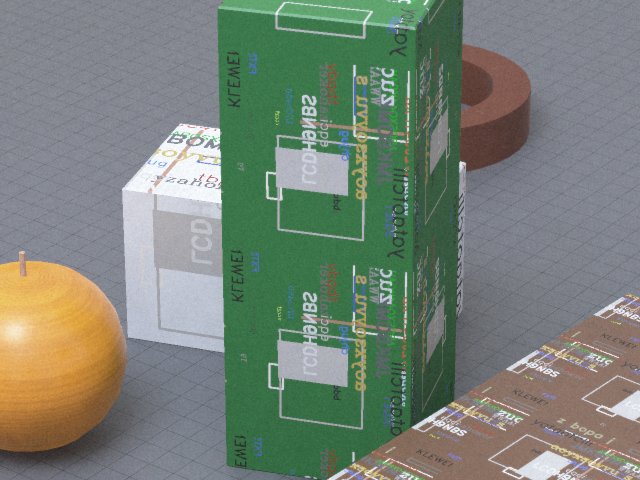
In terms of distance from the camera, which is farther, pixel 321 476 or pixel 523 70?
pixel 523 70

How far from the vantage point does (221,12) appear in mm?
1029

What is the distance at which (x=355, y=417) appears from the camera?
1.09 metres

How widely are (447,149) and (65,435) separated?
189 millimetres

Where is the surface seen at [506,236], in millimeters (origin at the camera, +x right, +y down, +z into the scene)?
(87, -2, 1299)

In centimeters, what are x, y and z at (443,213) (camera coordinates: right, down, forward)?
(4.8, -1.0, 109.6)

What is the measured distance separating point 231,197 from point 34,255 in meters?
0.24

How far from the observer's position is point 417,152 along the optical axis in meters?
1.04

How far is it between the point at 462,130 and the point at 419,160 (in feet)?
1.01

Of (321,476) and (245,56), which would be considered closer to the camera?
(245,56)

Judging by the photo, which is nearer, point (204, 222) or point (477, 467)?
point (477, 467)

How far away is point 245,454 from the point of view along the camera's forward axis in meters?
1.11

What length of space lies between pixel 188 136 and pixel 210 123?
0.19 meters

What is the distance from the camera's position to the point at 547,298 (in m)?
1.25

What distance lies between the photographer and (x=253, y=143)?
1.05 metres

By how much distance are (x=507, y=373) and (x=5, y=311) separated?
0.20 meters

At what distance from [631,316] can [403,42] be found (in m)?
0.17

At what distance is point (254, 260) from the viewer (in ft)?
3.52

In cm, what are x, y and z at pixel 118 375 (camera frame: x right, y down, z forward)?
(-8.0, 5.4, 111.5)

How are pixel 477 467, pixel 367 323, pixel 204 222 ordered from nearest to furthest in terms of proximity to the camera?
pixel 477 467 → pixel 367 323 → pixel 204 222

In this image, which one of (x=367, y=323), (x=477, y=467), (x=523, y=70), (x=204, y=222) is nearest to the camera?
(x=477, y=467)

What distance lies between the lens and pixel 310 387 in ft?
3.58

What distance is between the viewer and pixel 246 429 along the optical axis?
1108 mm
